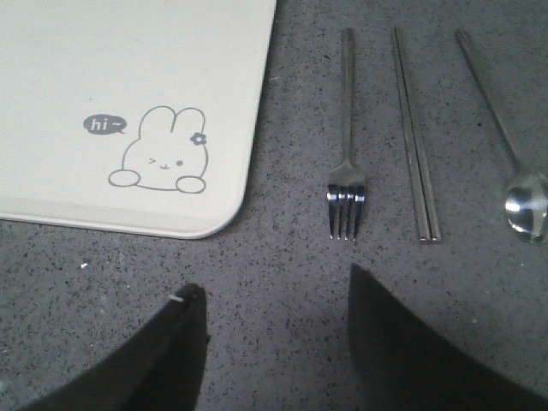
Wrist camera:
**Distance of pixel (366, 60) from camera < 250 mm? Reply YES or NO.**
NO

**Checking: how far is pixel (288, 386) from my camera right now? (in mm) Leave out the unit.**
236

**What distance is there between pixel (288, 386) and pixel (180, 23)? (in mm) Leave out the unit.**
293

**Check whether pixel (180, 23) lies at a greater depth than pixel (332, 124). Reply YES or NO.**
YES

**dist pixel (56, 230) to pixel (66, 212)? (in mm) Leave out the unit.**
13

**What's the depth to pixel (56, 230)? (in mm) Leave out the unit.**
281

